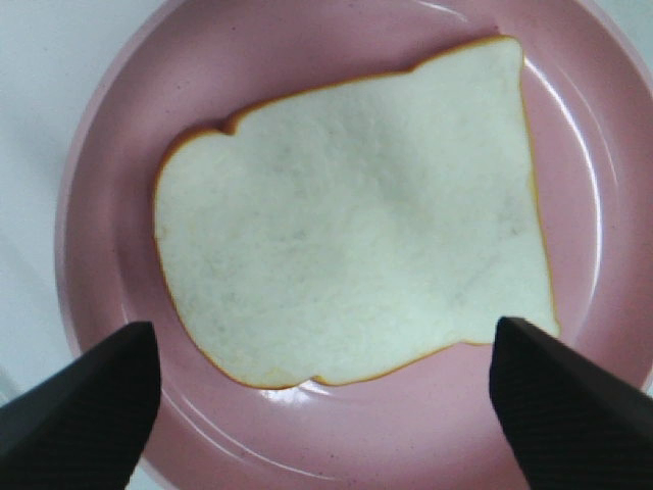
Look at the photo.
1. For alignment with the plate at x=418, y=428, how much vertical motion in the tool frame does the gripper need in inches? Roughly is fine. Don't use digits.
down by three inches
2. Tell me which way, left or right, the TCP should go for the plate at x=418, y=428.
right
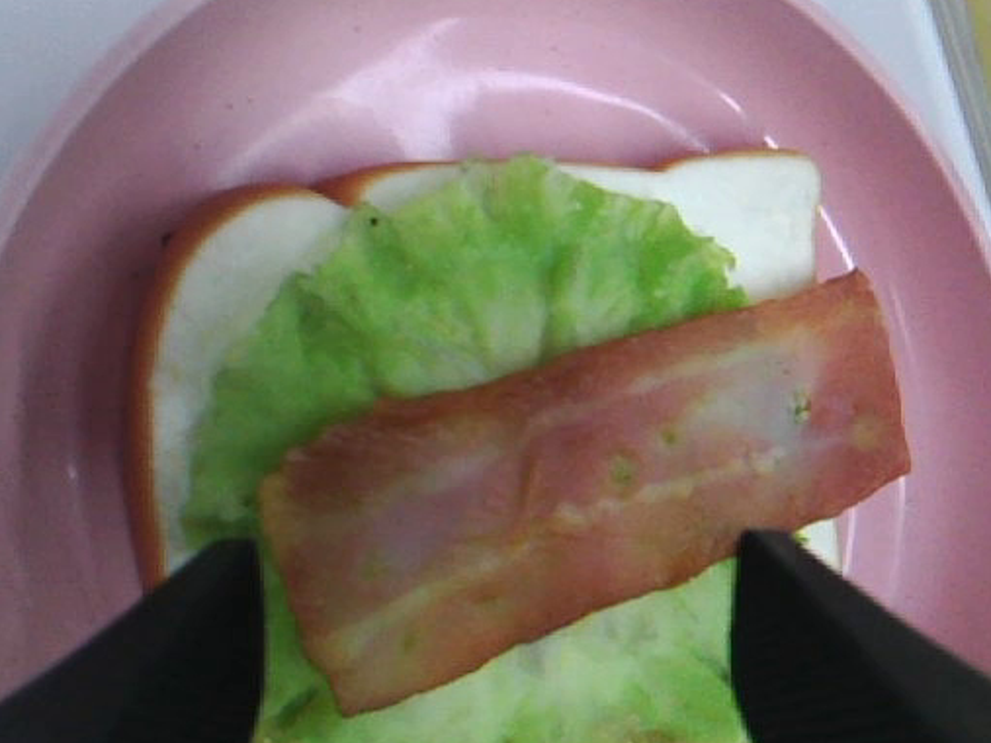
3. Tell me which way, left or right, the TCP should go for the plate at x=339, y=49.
left
